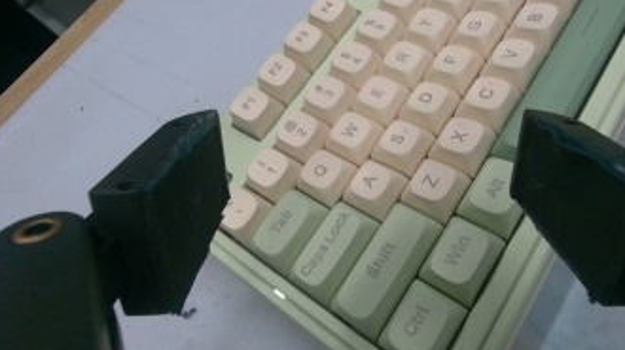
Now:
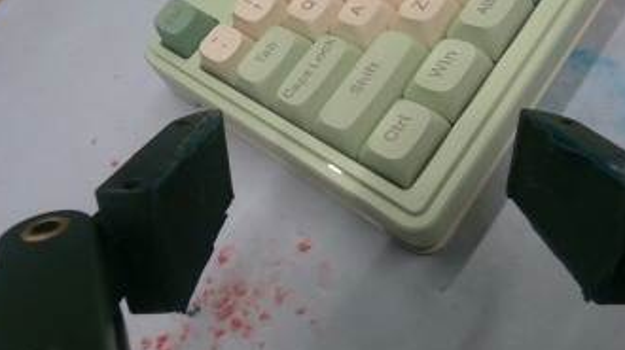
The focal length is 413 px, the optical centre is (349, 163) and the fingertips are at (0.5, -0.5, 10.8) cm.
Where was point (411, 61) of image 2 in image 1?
[426, 240]
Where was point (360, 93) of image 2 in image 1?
[377, 277]
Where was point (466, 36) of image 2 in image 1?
[478, 218]
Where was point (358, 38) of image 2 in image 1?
[373, 210]
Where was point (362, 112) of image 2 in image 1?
[380, 301]
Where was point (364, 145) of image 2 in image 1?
[383, 334]
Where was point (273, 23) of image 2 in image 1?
[288, 187]
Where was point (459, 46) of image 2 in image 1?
[471, 231]
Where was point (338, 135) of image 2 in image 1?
[356, 321]
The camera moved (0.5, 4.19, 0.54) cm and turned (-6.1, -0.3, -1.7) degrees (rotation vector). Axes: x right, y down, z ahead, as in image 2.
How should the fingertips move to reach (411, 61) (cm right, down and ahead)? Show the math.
Same point in image 1: (426, 240)
Lens distortion: small
Corrected for the turn = (426, 240) rotated by (6.1, 0.3, 1.7) degrees = (425, 198)
Shift in y = 198 - 61 = 137 px
Pixels from centre = 198 - 163 = 35 px
Depth = (focal length · move down - pixels from centre · move ahead) / shift = (413 · 4.19 - 35 · 0.54) / 137 = (1730.47 - 18.9) / 137 = 1711.57 / 137 = 12.5 cm
Right of the camera = (x - centre x) · depth / focal length = (411 - 349) · 12.5 / 413 = 1.9 cm
Down from the camera = (y - centre y) · depth / focal length = (61 - 163) · 12.5 / 413 = -3.1 cm
From the fingertips = (right, down, depth) - fingertips = (1.9, -3.1, 12.5) - (0.5, -0.5, 10.8) = (1.4, -2.6, 1.7) cm
Would the fingertips close on that exact spot? no
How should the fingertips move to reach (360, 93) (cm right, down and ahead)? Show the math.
Same point in image 1: (377, 277)
Lens distortion: small
Corrected for the turn = (377, 277) rotated by (6.1, 0.3, 1.7) degrees = (376, 232)
Shift in y = 232 - 93 = 139 px
Pixels from centre = 232 - 163 = 69 px
Depth = (focal length · move down - pixels from centre · move ahead) / shift = (413 · 4.19 - 69 · 0.54) / 139 = (1730.47 - 37.26) / 139 = 1693.21 / 139 = 12.2 cm
Right of the camera = (x - centre x) · depth / focal length = (360 - 349) · 12.2 / 413 = 0.3 cm
Down from the camera = (y - centre y) · depth / focal length = (93 - 163) · 12.2 / 413 = -2.1 cm
From the fingertips = (right, down, depth) - fingertips = (0.3, -2.1, 12.2) - (0.5, -0.5, 10.8) = (-0.2, -1.6, 1.4) cm
Would the fingertips close on that exact spot? no
